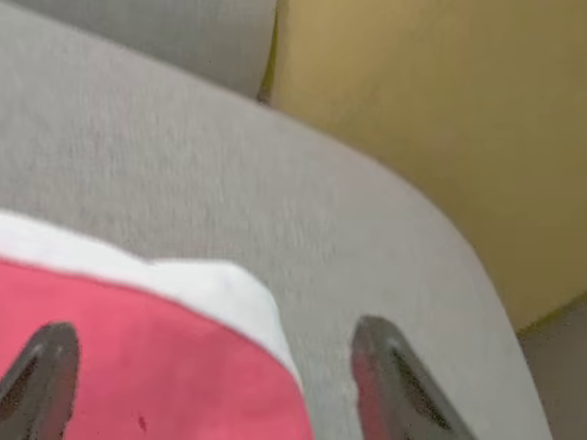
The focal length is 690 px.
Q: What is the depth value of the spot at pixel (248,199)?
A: 11.6 in
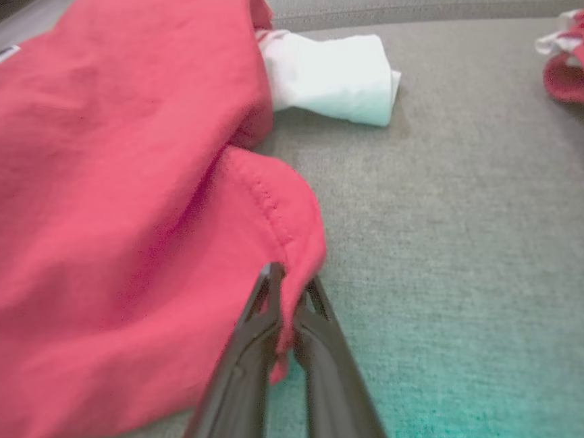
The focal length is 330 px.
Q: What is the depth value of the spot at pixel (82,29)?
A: 6.8 in
